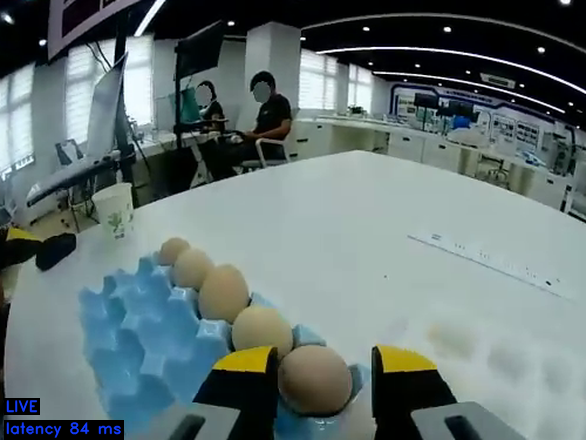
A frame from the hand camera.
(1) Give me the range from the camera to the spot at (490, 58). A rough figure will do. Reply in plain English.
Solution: It's roughly 279 centimeters from the lens.
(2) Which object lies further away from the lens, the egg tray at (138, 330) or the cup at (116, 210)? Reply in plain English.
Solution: The cup, by depth.
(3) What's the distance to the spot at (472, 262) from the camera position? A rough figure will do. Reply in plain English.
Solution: The spot at (472, 262) sits about 26 centimeters away.
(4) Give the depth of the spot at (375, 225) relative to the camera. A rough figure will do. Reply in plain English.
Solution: Close to 37 centimeters.
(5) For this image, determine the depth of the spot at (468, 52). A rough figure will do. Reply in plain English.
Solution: Approximately 303 centimeters.
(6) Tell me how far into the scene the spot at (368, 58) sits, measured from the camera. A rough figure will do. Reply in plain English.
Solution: 534 centimeters, roughly.
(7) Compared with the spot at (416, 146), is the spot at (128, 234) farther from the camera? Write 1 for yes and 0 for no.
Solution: 0
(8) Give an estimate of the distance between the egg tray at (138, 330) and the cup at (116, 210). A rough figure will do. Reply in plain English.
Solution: approx 23 centimeters
